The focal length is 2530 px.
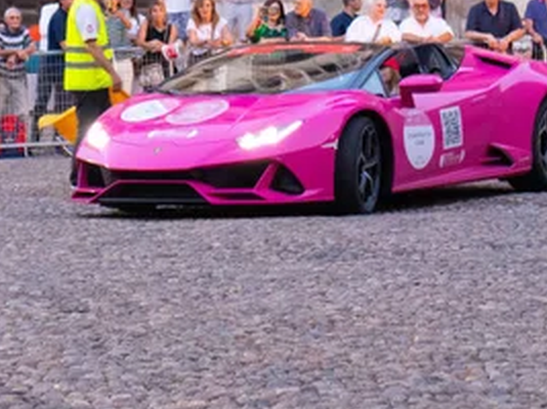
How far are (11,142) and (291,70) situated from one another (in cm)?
630

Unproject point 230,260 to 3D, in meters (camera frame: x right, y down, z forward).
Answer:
(-0.22, 0.29, 13.18)

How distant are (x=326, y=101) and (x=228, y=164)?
31.7 inches

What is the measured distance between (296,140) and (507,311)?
5.01m

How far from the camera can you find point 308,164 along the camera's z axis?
622 inches

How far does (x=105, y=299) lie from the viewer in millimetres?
11483

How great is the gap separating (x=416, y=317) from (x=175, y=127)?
5589mm

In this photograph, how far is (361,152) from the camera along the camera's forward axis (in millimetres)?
16145

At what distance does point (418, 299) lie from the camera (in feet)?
37.4

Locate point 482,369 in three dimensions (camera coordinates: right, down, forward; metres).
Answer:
(0.76, 0.60, 9.26)

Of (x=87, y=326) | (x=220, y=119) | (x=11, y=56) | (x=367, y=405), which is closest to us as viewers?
(x=367, y=405)

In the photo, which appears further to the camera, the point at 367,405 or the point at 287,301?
the point at 287,301

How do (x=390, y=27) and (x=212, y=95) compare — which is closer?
(x=212, y=95)

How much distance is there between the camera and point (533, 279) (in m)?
12.2

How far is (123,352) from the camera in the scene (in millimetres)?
9729

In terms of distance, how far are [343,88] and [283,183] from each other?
89cm

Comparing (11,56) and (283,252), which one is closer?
(283,252)

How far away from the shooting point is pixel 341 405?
27.7ft

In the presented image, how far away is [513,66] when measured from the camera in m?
18.2

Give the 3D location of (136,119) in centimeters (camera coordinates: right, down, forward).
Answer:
(-89, -55, 1642)

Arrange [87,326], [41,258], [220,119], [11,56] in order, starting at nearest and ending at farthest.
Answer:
[87,326], [41,258], [220,119], [11,56]

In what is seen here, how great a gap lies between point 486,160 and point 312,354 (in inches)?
320

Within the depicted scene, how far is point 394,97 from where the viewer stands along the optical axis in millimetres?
16581
